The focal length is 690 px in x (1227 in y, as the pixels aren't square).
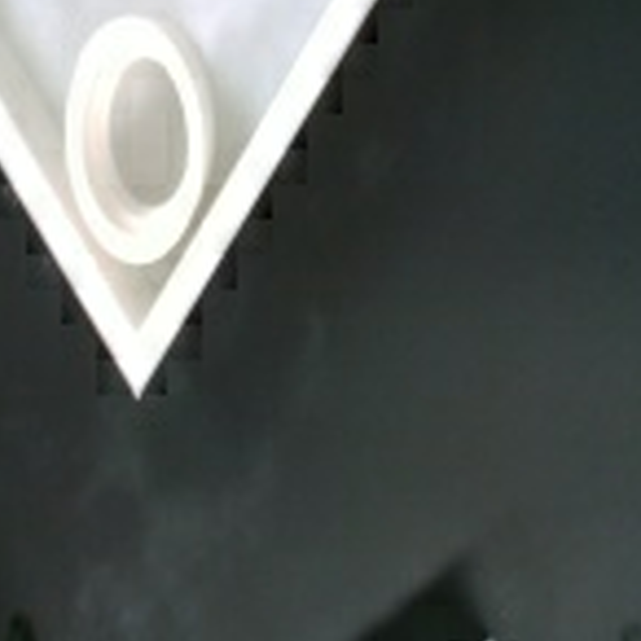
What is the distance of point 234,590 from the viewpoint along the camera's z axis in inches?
8.18

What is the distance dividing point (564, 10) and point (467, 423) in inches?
2.69

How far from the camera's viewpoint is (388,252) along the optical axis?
196 millimetres

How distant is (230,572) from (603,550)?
11.0 cm

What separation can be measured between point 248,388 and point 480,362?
0.219 feet

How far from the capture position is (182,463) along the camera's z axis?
20.2cm

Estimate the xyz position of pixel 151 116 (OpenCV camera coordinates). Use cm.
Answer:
(-4.5, -3.1, 18.4)

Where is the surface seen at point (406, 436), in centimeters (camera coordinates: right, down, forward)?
(2.5, 1.9, 20.3)

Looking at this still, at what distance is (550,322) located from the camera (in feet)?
0.657

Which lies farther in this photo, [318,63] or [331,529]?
[331,529]

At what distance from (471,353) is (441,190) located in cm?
2.8

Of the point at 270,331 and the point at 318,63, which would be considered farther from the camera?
the point at 270,331

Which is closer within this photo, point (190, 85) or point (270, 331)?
point (190, 85)

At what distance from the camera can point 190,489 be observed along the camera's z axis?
0.203m

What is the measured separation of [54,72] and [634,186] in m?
0.159

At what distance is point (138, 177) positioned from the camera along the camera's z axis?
186 mm

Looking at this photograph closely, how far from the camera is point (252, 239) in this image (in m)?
0.193

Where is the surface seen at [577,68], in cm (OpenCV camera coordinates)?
(6.9, -3.8, 19.1)

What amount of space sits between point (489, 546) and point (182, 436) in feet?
0.304

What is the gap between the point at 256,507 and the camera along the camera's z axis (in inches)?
8.05

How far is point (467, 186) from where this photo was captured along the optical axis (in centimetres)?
19.4
